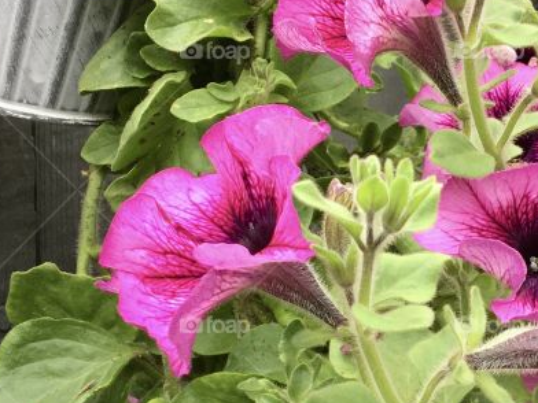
Can you tell me whether the magenta petunia flower @ [216, 232] or pixel [41, 198] is closer to the camera?
The magenta petunia flower @ [216, 232] is closer to the camera.
Looking at this photo, is pixel [26, 236] farther from the camera than pixel [405, 385]?
Yes
Let me know the depth of pixel [390, 25]. Round it.
61 centimetres, roughly.
